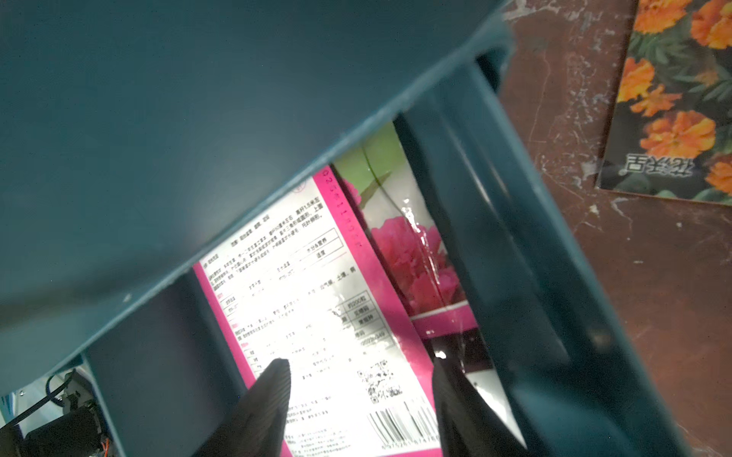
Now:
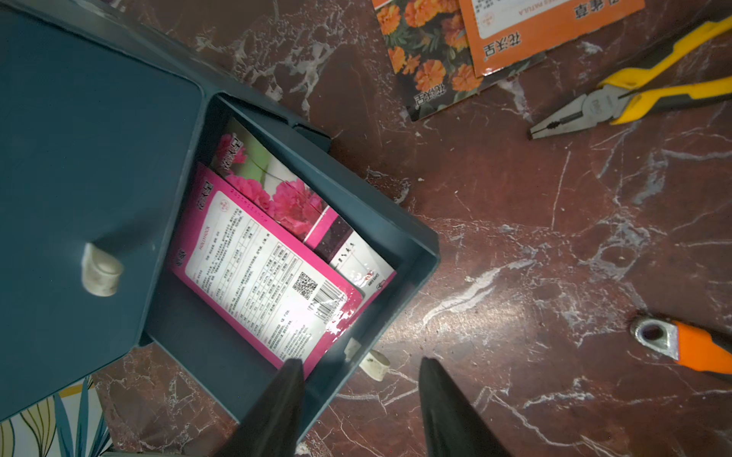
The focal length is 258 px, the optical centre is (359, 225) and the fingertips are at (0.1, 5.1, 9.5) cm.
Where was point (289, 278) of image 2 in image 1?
[357, 355]
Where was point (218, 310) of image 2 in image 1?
[222, 322]
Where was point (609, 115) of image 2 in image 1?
out of view
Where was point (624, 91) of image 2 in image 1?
out of view
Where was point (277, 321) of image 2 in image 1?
[303, 397]
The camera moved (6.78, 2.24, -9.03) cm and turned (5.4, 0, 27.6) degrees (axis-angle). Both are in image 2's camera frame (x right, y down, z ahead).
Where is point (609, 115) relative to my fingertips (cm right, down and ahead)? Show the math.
In image 1: out of view, so can't triangulate
Depth by eye ≈ 18.4 cm
Right of the camera ≈ 18.0 cm
Down from the camera ≈ -7.3 cm
Offset = (right, down, depth) − fingertips = (18.0, -7.3, 18.4) − (0.1, 5.1, 9.5) = (17.9, -12.4, 8.9) cm
Between the fingers? no
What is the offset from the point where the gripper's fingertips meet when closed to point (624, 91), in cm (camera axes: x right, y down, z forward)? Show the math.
In image 1: out of view, so can't triangulate
Depth by eye ≈ 18.0 cm
Right of the camera ≈ 18.6 cm
Down from the camera ≈ -8.8 cm
Offset = (right, down, depth) − fingertips = (18.6, -8.8, 18.0) − (0.1, 5.1, 9.5) = (18.5, -13.9, 8.5) cm
Between the fingers? no
